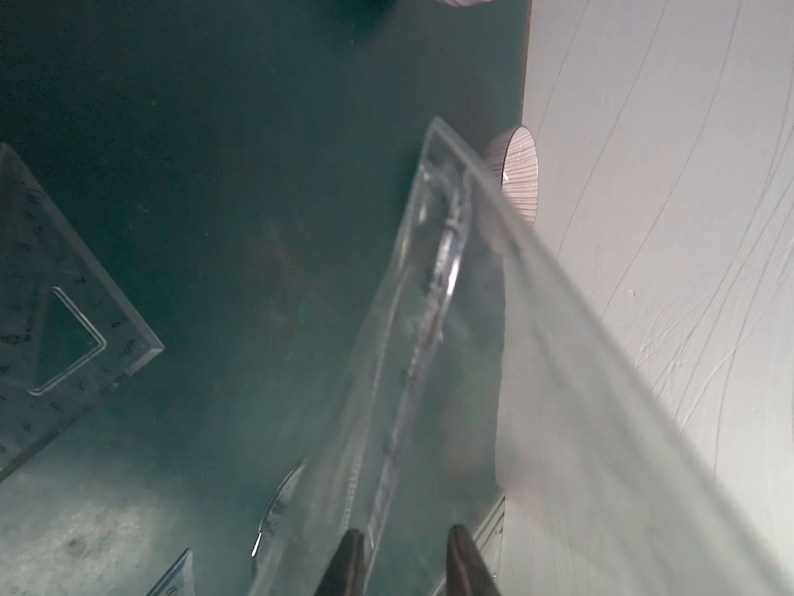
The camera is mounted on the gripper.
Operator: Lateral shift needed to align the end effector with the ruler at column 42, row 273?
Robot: Left 12.8 cm
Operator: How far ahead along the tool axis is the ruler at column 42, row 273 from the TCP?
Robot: 7.0 cm
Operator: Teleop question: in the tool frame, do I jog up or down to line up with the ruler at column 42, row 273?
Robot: Up
